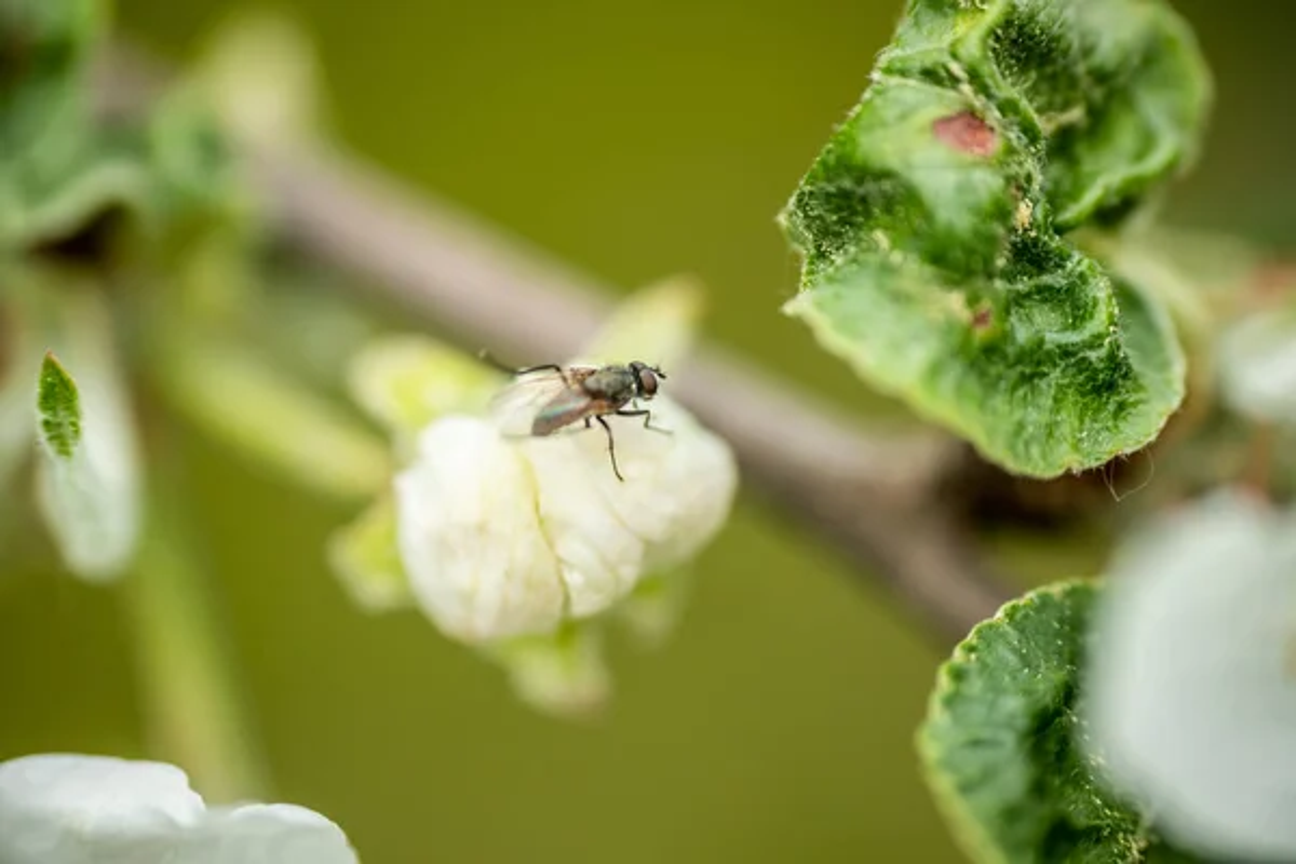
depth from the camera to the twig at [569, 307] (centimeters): 14.4
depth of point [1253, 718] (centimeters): 9.6
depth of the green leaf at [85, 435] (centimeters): 11.1
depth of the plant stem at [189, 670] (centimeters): 13.6
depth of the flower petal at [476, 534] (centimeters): 10.7
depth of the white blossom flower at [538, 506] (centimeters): 10.6
